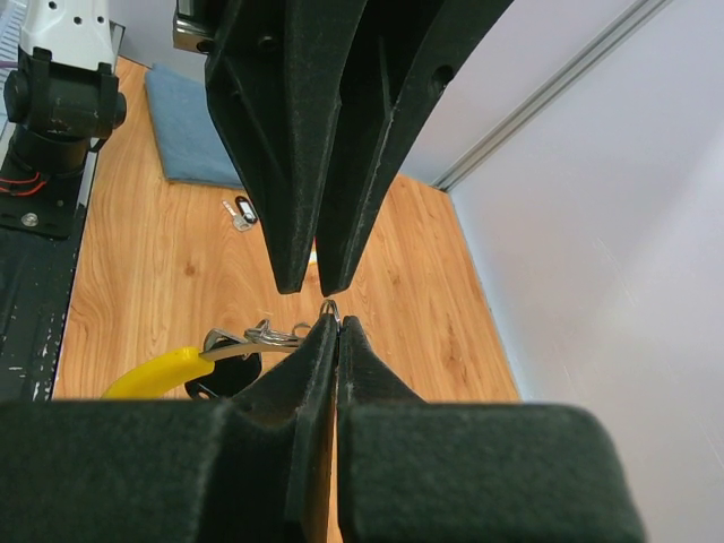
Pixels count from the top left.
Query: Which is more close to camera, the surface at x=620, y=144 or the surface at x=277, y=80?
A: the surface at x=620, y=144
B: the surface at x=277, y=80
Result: B
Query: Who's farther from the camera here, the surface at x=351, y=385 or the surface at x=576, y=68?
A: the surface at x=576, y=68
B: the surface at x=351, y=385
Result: A
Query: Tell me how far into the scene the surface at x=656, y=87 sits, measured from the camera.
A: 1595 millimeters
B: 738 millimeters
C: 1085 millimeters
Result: B
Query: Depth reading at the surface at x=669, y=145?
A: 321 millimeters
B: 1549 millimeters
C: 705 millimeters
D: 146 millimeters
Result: C
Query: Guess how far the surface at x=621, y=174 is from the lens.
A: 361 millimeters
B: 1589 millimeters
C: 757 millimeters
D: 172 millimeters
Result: C
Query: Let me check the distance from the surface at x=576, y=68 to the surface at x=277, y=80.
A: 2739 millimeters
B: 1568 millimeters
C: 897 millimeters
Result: C
